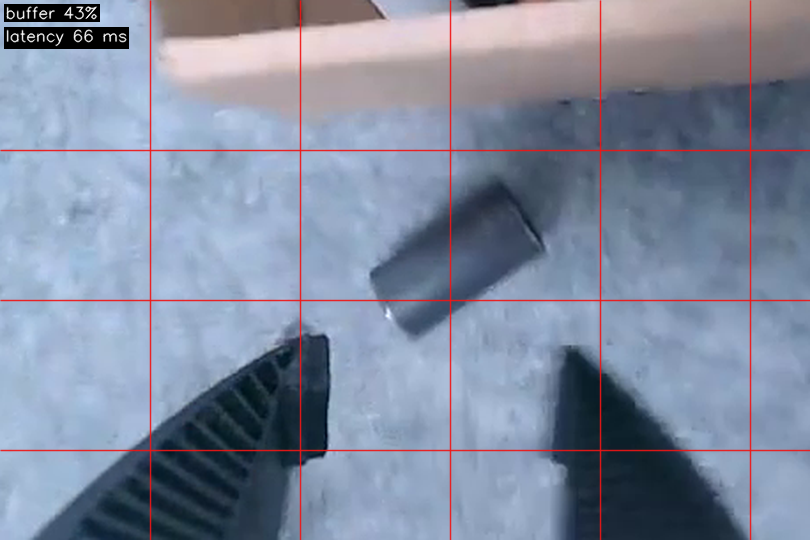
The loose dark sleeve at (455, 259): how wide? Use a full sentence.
The estimated width of the loose dark sleeve at (455, 259) is 1.8 centimeters.
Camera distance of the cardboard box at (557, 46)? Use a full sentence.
The cardboard box at (557, 46) appears at a camera distance of 10.9 centimeters.
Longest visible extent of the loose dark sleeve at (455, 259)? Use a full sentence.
Based on the photo, the length of the loose dark sleeve at (455, 259) is estimated at 3.5 centimeters.
